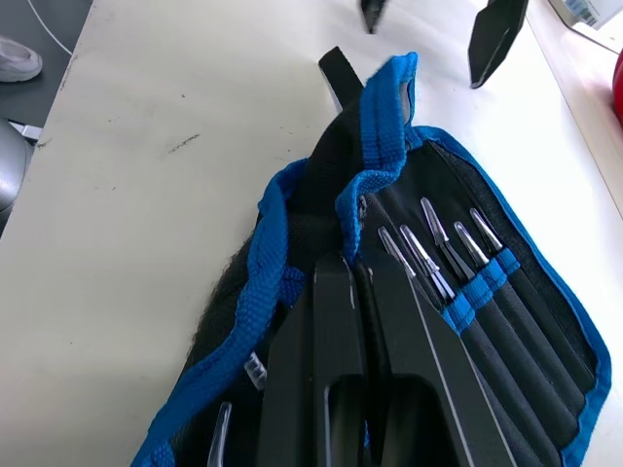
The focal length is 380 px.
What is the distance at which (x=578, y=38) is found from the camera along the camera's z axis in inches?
18.42

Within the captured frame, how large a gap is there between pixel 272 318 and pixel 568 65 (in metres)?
0.46

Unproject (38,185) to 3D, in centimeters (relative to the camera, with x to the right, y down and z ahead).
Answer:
(-8.6, -1.4, 11.7)

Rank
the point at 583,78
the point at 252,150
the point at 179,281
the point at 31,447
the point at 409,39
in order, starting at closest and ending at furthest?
the point at 31,447 → the point at 179,281 → the point at 252,150 → the point at 409,39 → the point at 583,78

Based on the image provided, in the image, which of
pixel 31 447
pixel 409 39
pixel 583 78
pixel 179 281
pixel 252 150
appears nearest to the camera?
pixel 31 447

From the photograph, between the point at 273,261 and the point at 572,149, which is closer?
the point at 273,261

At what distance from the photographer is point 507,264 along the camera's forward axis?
0.643 feet

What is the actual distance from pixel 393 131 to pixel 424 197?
0.10 meters

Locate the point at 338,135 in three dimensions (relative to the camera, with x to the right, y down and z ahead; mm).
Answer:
(8, -28, 112)

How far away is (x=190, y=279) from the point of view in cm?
12.6

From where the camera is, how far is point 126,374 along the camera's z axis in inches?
4.18

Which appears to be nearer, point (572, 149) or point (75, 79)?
point (75, 79)

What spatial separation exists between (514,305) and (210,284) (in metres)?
0.15

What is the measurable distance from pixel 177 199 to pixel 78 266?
39 mm

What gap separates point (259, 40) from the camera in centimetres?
19.7

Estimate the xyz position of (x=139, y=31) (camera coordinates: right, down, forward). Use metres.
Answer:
(-0.076, -0.087, 0.164)

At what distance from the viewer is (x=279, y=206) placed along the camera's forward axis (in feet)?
0.41

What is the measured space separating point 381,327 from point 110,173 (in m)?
0.11

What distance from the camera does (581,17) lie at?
46.9 cm

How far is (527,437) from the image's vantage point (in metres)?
0.16

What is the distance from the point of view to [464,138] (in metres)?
0.24

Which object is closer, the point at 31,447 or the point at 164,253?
the point at 31,447

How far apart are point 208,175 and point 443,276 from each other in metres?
0.11
